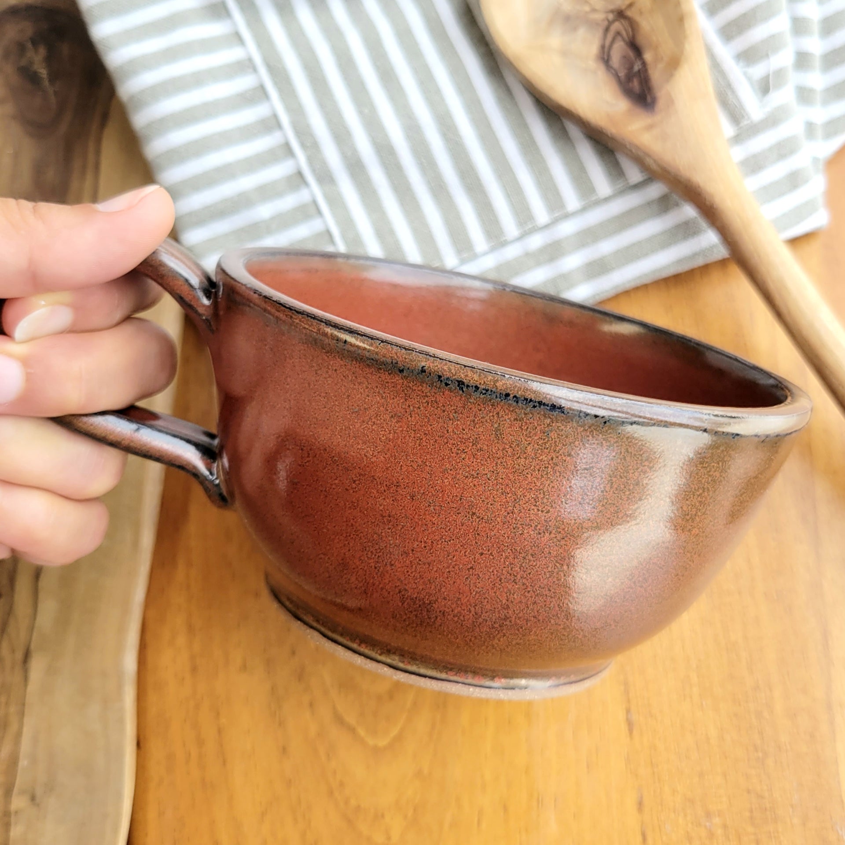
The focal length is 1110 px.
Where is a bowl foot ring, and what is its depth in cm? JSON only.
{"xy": [435, 677], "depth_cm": 25.8}
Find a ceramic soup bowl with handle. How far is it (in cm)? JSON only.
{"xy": [463, 461], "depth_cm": 21.8}
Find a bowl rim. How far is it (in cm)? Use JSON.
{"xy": [541, 386], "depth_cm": 21.1}
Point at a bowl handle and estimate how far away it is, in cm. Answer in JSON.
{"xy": [157, 425], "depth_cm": 26.7}
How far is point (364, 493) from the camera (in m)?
0.23
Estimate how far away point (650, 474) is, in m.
0.22
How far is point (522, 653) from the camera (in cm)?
24.3
